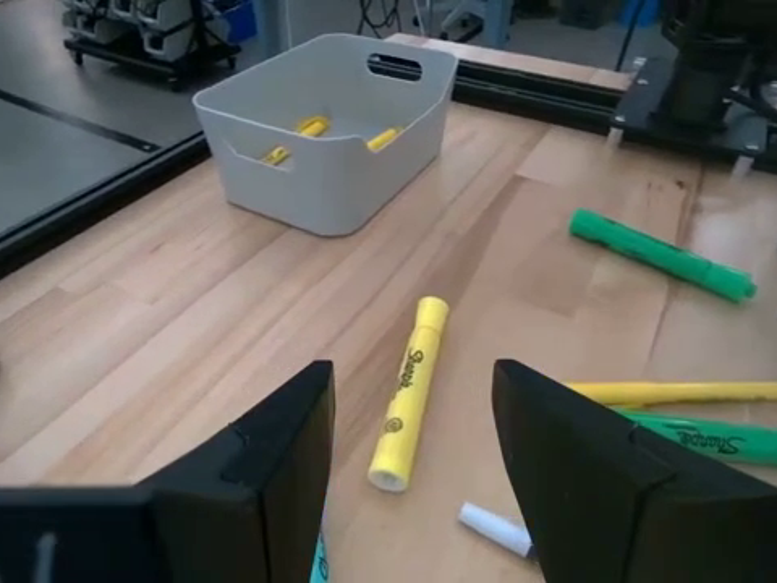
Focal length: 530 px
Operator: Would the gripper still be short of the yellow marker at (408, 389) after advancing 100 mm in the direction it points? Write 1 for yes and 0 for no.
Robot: 1
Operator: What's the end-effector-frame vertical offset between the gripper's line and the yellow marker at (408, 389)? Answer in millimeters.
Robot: Down: 79 mm
